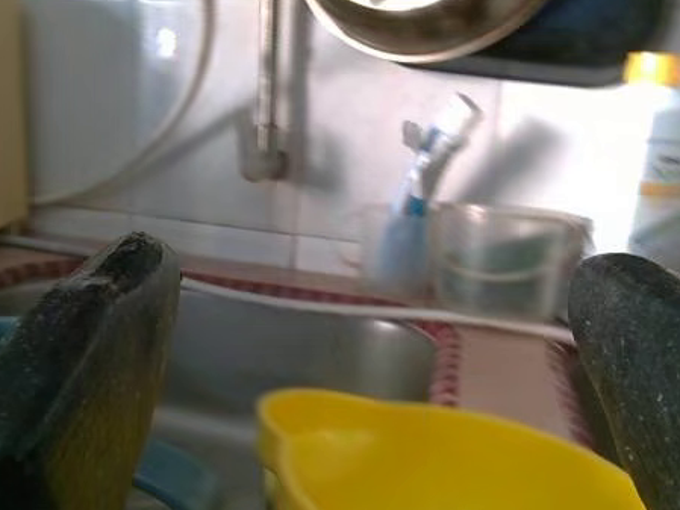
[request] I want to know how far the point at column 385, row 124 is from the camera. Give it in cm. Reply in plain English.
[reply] The range from the camera to the point at column 385, row 124 is 59.5 centimetres.
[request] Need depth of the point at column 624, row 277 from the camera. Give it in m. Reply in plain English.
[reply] The camera is separated from the point at column 624, row 277 by 0.088 metres.
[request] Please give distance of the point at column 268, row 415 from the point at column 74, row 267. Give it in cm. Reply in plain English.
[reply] Taking depth into account, the point at column 268, row 415 and the point at column 74, row 267 are 46.3 centimetres apart.
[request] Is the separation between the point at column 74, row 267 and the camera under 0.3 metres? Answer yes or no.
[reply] no
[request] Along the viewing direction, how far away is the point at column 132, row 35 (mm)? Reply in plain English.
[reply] The range from the camera to the point at column 132, row 35 is 628 millimetres.
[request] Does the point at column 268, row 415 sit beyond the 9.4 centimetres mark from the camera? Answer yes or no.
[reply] yes
